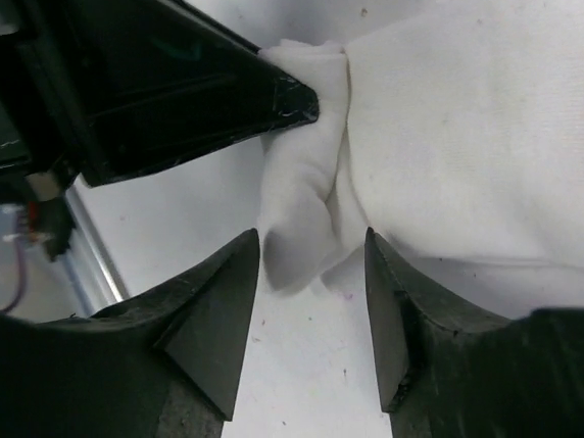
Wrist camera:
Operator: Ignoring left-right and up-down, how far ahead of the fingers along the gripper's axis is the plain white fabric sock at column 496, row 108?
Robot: It's 2.1 cm.
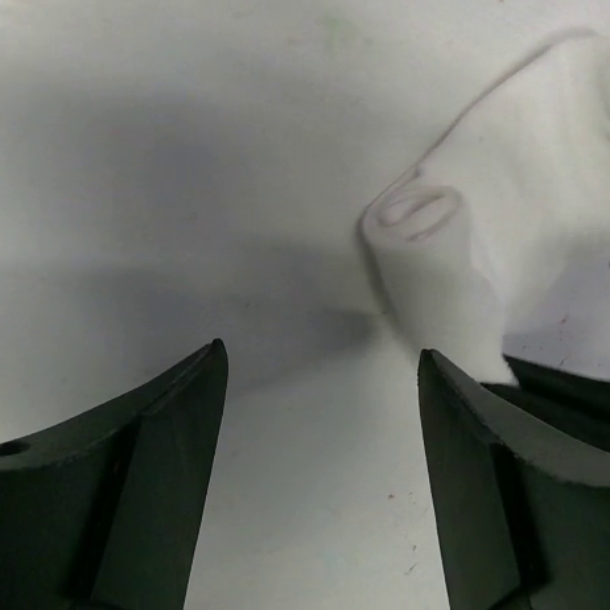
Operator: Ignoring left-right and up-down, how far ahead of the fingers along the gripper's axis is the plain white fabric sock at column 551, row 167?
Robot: It's 9.5 cm.
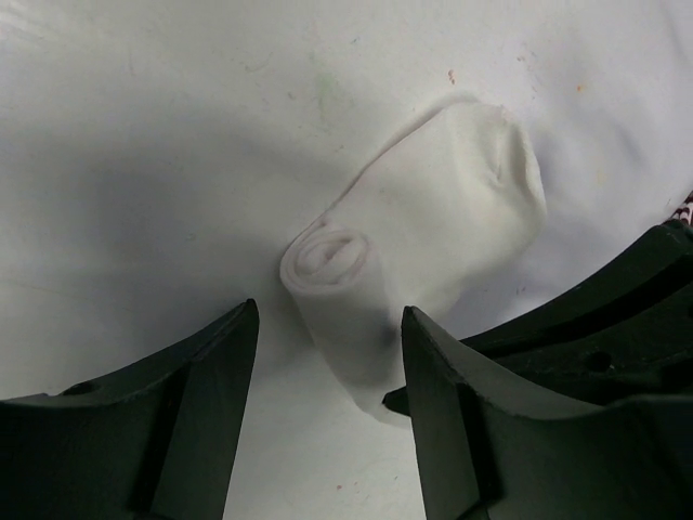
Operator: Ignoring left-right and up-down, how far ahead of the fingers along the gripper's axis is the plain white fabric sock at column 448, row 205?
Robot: It's 5.0 cm.
